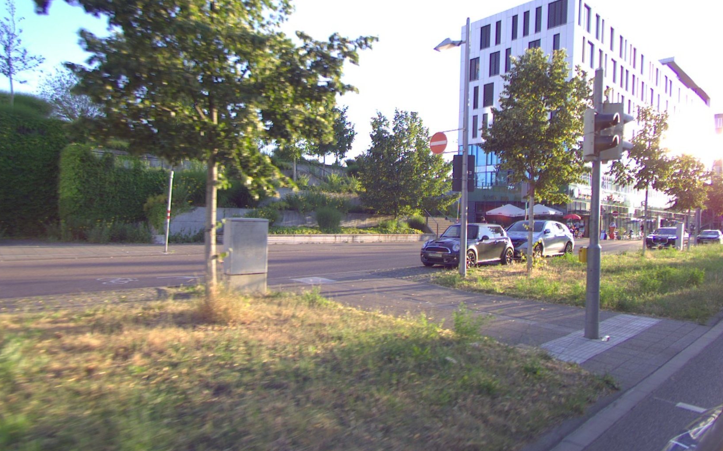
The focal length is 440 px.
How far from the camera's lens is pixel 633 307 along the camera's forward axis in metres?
8.03

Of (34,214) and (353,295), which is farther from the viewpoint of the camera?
(34,214)

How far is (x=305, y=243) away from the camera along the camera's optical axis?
69.9 feet

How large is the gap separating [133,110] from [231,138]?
1.09 meters

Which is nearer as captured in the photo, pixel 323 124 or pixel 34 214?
pixel 323 124

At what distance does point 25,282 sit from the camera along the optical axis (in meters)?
8.51

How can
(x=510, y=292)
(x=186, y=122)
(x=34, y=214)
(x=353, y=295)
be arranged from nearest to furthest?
(x=186, y=122) < (x=353, y=295) < (x=510, y=292) < (x=34, y=214)

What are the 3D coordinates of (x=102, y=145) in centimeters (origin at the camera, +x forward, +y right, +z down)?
(484, -298, -89)

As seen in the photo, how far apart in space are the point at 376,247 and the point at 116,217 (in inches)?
479

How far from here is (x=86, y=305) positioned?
6047 millimetres

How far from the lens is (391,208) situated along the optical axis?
26782mm

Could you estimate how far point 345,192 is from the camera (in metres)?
29.5

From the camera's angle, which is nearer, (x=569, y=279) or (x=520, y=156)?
(x=569, y=279)

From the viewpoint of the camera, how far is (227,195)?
70.8 feet

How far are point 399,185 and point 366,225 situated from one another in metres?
4.01

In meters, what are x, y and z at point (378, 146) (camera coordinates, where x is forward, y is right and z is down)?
(27.74, 1.05, -4.83)

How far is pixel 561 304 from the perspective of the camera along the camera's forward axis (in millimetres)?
8261

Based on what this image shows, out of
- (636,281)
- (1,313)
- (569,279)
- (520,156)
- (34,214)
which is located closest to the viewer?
(1,313)

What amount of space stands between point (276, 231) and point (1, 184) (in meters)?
12.5

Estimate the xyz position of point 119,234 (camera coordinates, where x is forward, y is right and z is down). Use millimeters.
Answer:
(19159, -10969, 378)

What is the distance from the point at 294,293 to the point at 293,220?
54.1ft

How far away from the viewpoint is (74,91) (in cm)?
400

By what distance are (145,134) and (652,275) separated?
1247 centimetres
